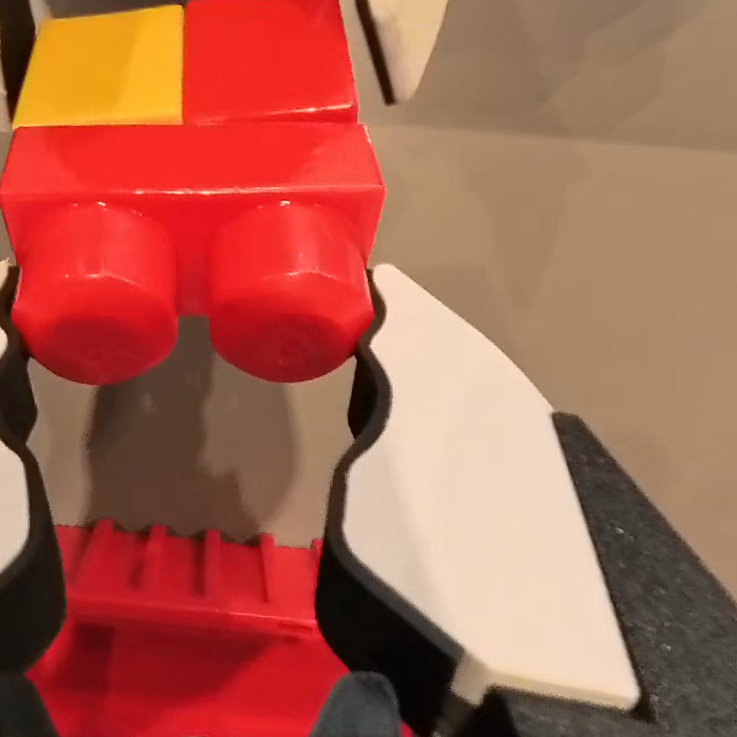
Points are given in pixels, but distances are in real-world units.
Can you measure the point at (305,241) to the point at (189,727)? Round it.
42 cm
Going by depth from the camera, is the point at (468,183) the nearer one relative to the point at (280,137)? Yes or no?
no
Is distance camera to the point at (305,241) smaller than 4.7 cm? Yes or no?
no
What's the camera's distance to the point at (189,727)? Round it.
43 cm
